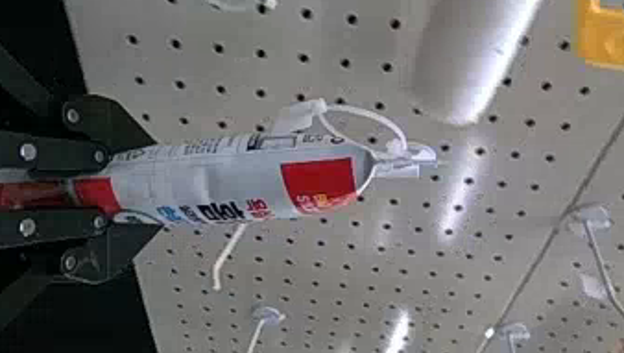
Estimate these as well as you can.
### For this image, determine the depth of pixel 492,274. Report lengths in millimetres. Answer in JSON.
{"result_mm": 395}

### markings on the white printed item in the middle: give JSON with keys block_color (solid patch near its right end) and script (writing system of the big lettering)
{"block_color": "red", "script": "Korean"}

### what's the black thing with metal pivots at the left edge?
a gripper

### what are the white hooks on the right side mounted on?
the perforated panel

